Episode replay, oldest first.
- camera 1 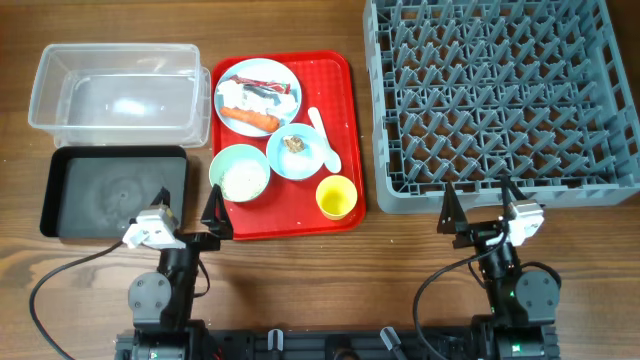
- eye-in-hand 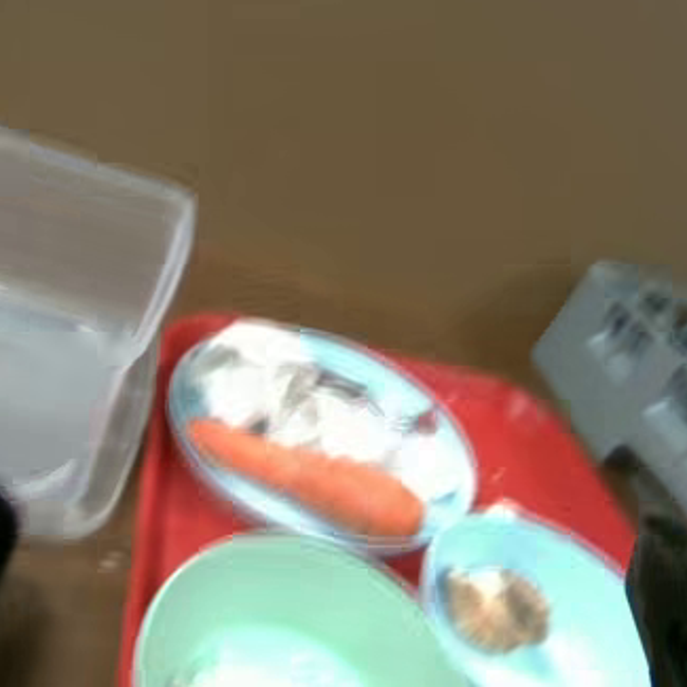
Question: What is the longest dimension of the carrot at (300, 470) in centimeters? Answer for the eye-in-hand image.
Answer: around 12.8 cm

